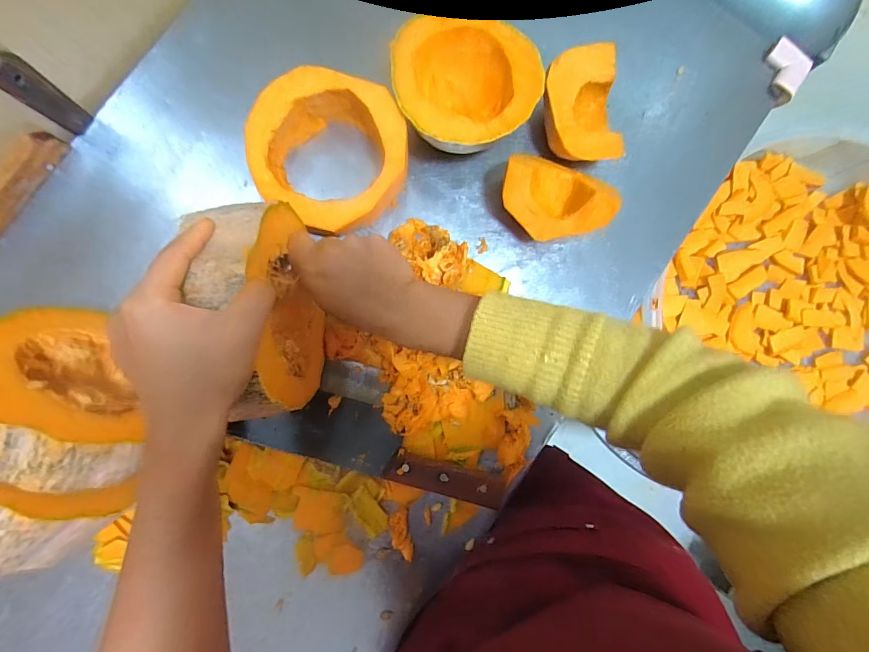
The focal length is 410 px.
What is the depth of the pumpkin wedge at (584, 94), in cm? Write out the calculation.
Endpoints: (576, 46), (586, 162)
True size ≈ 12.5 cm
Apparent size = √((586 - 576)² + (162 - 46)²) = 116 px
Depth = focal length · true size / apparent size = 410 · 12.5 / 116 = 44.2 cm
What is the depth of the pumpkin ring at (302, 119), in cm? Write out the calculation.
Endpoints: (325, 67), (325, 229)
True size ≈ 16.5 cm
Apparent size = 229 - 67 = 162 px
Depth = focal length · true size / apparent size = 410 · 16.5 / 162 = 41.8 cm
